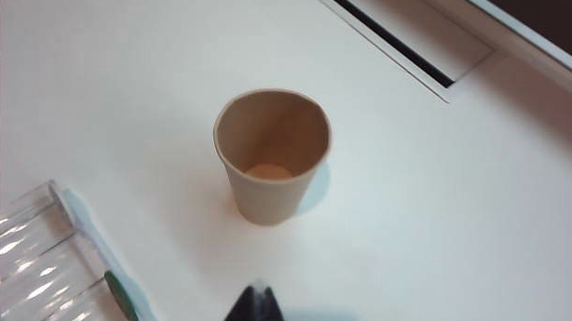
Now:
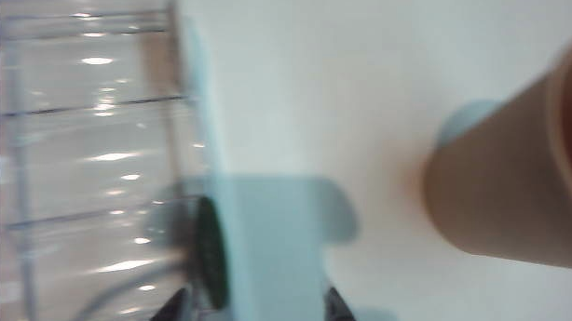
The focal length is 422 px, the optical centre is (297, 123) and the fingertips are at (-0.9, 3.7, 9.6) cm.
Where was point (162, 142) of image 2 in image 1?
[75, 260]
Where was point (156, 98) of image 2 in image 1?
[62, 239]
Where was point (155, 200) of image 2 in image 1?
[81, 293]
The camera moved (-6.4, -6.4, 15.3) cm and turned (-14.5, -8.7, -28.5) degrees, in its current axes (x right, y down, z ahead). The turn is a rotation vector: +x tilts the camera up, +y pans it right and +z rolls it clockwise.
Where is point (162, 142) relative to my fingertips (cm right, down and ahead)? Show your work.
Same point in image 1: (75, 260)
Lens distortion: small
With the camera's turn undone = (75, 260) rotated by (14.5, 8.7, 28.5) degrees = (143, 52)
Parallax in y = 52 - 142 = -90 px
Pixels from centre = 52 - 123 = -71 px
Depth = (focal length × move down - pixels from centre × move ahead) / parallax = (422 × (-6.4) - (-71) × 15.3) / (-90) = (-2700.8 - (-1086.3)) / (-90) = -1614.5 / (-90) = 17.9 cm
Right of the camera = (x - centre x) × depth / focal length = (162 - 297) × 17.9 / 422 = -5.7 cm
Down from the camera = (y - centre y) × depth / focal length = (142 - 123) × 17.9 / 422 = 0.8 cm
From the fingertips = (right, down, depth) - fingertips = (-5.7, 0.8, 17.9) - (-0.9, 3.7, 9.6) = (-4.8, -2.9, 8.3) cm
Between the fingers? no
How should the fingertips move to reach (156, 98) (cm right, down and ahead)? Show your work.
Same point in image 1: (62, 239)
Lens distortion: small
With the camera's turn undone = (62, 239) rotated by (14.5, 8.7, 28.5) degrees = (139, 29)
Parallax in y = 29 - 98 = -69 px
Pixels from centre = 29 - 123 = -94 px
Depth = (focal length × move down - pixels from centre × move ahead) / parallax = (422 × (-6.4) - (-94) × 15.3) / (-69) = (-2700.8 - (-1438.2)) / (-69) = -1262.6 / (-69) = 18.3 cm
Right of the camera = (x - centre x) × depth / focal length = (156 - 297) × 18.3 / 422 = -6.1 cm
Down from the camera = (y - centre y) × depth / focal length = (98 - 123) × 18.3 / 422 = -1.1 cm
From the fingertips = (right, down, depth) - fingertips = (-6.1, -1.1, 18.3) - (-0.9, 3.7, 9.6) = (-5.2, -4.8, 8.7) cm
Between the fingers? no
